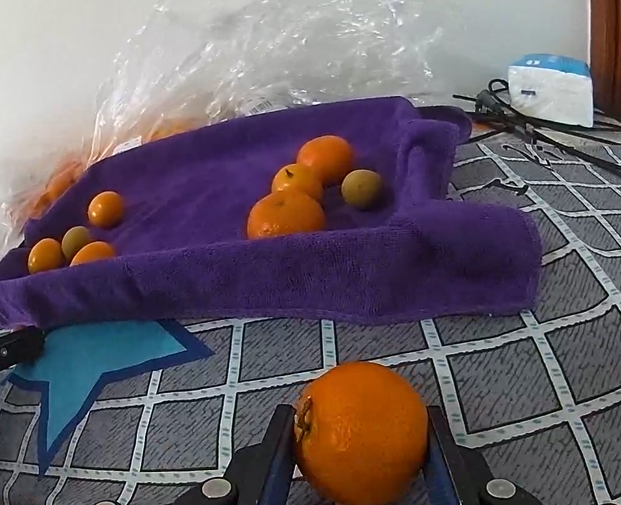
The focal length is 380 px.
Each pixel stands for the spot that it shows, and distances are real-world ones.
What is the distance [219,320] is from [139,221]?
0.15 m

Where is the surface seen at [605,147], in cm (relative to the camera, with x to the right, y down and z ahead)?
(25.5, -10.8, 26.0)

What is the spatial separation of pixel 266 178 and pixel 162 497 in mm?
230

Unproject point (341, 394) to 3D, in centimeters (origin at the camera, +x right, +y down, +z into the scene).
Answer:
(0.8, 3.7, 9.4)

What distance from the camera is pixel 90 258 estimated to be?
0.21m

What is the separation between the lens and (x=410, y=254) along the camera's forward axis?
0.482ft

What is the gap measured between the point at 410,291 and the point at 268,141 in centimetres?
23.0

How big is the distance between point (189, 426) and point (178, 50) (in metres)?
0.43

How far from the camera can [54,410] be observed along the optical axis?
6.36 inches

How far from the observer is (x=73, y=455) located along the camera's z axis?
0.446 feet

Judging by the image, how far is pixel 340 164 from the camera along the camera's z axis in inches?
9.78

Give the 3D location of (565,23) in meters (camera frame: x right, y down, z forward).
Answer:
(0.335, -0.348, 0.382)

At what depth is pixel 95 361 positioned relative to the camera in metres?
0.18

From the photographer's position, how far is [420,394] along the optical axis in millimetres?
127

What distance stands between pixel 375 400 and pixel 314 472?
0.03 metres

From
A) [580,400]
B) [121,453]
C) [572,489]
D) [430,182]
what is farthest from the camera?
[430,182]

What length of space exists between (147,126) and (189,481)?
15.99 inches

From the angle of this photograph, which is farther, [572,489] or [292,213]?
[292,213]

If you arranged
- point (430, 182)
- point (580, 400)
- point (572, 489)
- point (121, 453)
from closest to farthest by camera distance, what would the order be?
point (572, 489), point (580, 400), point (121, 453), point (430, 182)

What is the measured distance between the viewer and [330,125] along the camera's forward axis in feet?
1.04

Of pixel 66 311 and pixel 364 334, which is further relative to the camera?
pixel 66 311

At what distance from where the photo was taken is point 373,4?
0.33 metres
